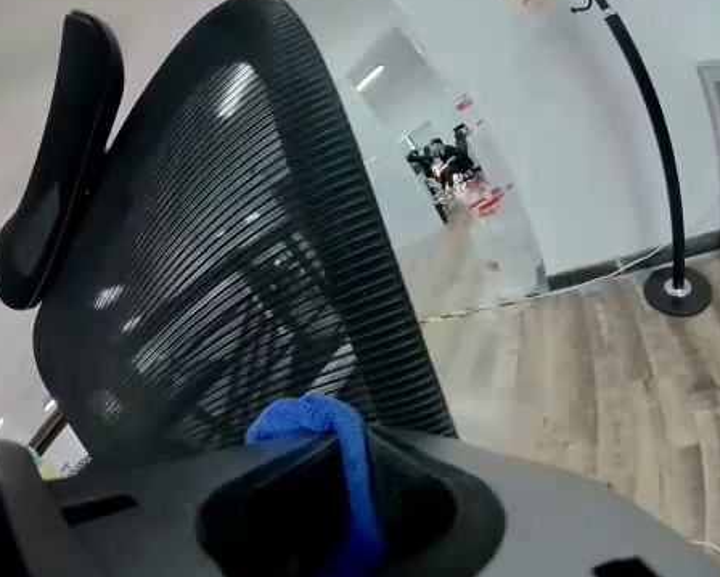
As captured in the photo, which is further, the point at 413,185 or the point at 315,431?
the point at 413,185

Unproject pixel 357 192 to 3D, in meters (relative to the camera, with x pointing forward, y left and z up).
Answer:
(0.114, 0.001, 0.047)

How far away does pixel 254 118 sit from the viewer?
0.400ft

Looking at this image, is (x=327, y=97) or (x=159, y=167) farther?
(x=159, y=167)

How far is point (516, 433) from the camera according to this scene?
2.153 ft

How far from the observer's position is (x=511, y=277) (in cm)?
115.5

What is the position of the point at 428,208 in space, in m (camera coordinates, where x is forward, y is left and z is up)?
(3.059, -0.888, 1.054)

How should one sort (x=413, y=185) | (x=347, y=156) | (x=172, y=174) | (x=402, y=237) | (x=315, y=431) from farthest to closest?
(x=402, y=237)
(x=413, y=185)
(x=172, y=174)
(x=347, y=156)
(x=315, y=431)

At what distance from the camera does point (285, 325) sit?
12.9 centimetres

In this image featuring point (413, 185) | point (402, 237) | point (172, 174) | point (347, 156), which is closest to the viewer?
point (347, 156)

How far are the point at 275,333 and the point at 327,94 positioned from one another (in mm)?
135

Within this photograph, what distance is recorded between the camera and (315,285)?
124mm

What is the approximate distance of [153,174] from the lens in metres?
0.14

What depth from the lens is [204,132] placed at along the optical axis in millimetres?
128

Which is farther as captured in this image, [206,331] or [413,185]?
[413,185]

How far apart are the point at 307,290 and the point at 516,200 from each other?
4.476ft

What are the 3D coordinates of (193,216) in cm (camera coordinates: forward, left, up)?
(13.4, 10.5, 4.7)

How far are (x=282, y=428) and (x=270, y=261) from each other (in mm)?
85

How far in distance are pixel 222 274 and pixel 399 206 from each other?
3.35 metres

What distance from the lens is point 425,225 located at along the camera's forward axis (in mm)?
3213

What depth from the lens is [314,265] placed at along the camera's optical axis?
0.12 metres

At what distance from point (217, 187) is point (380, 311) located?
121 mm

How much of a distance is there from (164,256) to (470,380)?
1122mm
